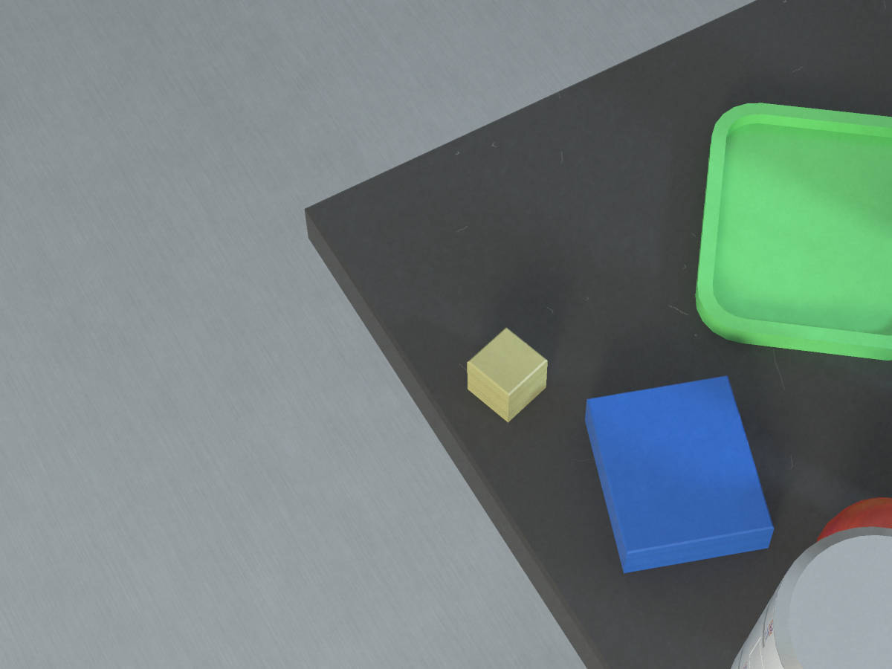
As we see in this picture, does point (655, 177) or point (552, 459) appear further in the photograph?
point (655, 177)

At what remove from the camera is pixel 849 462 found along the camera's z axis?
88.6 centimetres

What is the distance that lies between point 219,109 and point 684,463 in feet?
4.446

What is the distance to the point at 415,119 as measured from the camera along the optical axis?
6.955 feet

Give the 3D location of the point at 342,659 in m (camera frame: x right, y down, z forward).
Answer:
(-0.097, 0.304, 1.783)

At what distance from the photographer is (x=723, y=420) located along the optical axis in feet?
2.868

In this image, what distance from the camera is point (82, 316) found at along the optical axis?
198.9 cm

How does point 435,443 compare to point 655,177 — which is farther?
point 435,443

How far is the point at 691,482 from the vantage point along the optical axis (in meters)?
0.857

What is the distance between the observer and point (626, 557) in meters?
0.843

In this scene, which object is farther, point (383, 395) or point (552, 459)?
point (383, 395)

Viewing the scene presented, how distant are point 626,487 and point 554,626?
96.3 centimetres

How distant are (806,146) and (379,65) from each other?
48.34 inches

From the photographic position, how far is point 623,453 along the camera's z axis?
2.841ft

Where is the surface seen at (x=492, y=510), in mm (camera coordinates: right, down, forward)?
(22, 82, 893)

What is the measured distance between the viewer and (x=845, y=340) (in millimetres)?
909

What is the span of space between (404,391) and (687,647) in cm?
110.9

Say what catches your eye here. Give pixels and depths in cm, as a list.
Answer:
- box (677,474): 86.0 cm
